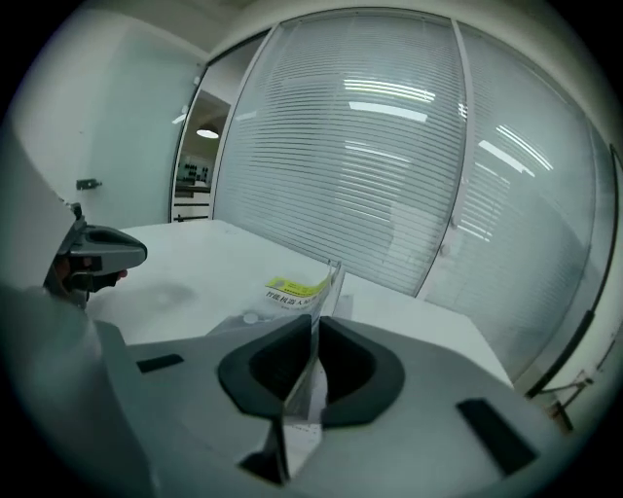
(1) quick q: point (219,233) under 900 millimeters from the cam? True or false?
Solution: True.
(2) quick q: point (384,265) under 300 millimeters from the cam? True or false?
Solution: False.
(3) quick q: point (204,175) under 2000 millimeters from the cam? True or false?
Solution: False.
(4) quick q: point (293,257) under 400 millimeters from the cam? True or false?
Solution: False.
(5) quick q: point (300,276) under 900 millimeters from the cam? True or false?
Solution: True.
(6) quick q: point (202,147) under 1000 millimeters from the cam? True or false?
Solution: False.
